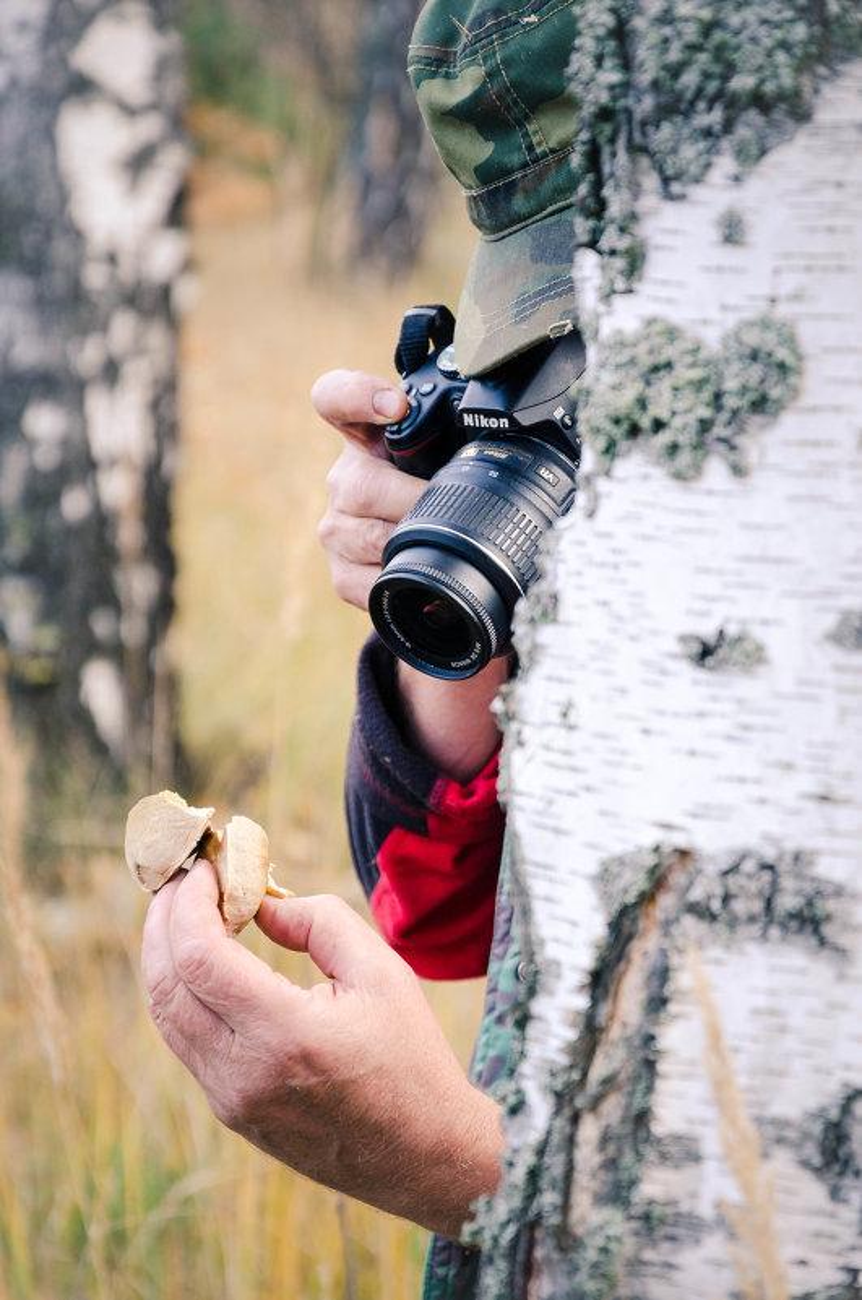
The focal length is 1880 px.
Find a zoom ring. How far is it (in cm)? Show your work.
Location: (484, 523)
Endpoints: (426, 492), (538, 549)
Apparent size = √((538 − 426)² + (549 − 492)²) = 126 px
Real size ≈ 5.2 cm
Distance = focal length × real size / apparent size = 1880 × 5.2 / 126 = 77.6 cm
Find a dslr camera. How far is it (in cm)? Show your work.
Location: (473, 492)
Endpoints: (437, 674), (505, 362)
Apparent size = √((505 − 437)² + (674 − 362)²) = 319 px
Real size ≈ 13.6 cm
Distance = focal length × real size / apparent size = 1880 × 13.6 / 319 = 80.2 cm
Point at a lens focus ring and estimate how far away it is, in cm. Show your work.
Location: (455, 591)
Endpoints: (395, 560), (497, 637)
Apparent size = √((497 − 395)² + (637 − 560)²) = 128 px
Real size ≈ 5.2 cm
Distance = focal length × real size / apparent size = 1880 × 5.2 / 128 = 76.4 cm
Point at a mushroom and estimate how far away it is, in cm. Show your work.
Location: (193, 838)
Endpoints: (129, 817), (291, 896)
Apparent size = √((291 − 129)² + (896 − 817)²) = 180 px
Real size ≈ 6.6 cm
Distance = focal length × real size / apparent size = 1880 × 6.6 / 180 = 68.9 cm
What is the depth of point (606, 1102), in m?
0.57
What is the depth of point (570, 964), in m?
0.57
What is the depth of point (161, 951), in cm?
66.7
